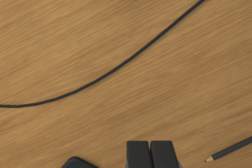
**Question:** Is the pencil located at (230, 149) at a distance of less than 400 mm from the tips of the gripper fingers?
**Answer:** yes

